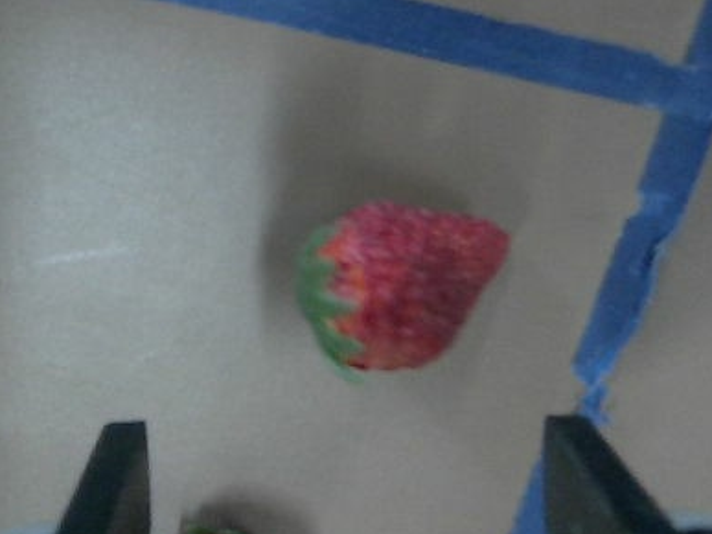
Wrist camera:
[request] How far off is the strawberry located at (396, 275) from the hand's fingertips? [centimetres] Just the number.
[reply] 3.8
